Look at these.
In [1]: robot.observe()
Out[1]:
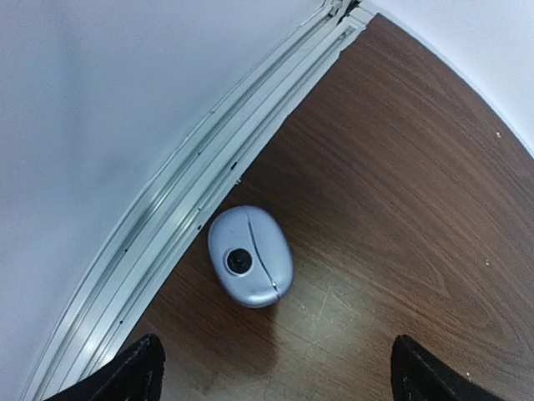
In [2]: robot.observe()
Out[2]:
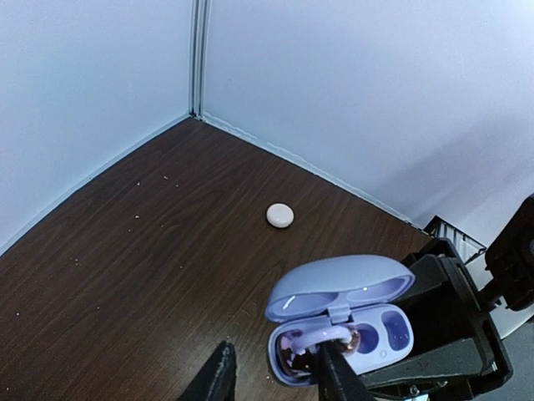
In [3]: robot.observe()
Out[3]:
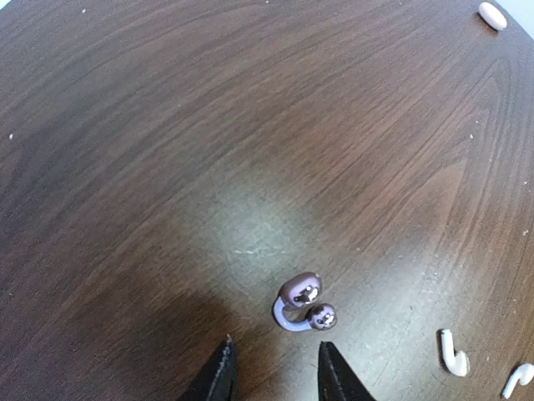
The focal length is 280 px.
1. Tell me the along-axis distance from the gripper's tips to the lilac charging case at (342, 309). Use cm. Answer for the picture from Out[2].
roughly 1.9cm
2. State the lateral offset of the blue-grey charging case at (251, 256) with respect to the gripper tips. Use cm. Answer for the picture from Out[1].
1.5cm left
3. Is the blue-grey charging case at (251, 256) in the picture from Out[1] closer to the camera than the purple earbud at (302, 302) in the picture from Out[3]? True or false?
false
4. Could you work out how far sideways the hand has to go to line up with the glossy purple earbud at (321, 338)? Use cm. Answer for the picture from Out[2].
1.6cm right
